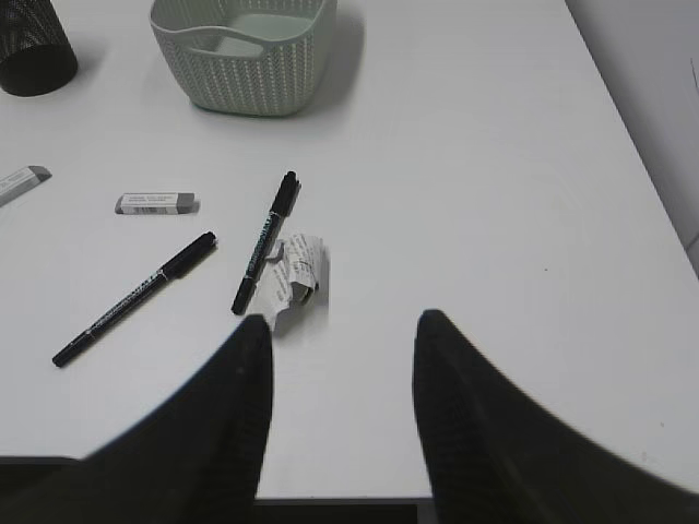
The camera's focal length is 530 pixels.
1. Turning the image 90 degrees counterclockwise, in which half would the eraser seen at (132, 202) land, top or bottom?
Options: top | bottom
bottom
2. If the gripper must move toward the eraser, should it shift left or right in the camera image?
Options: right | left
left
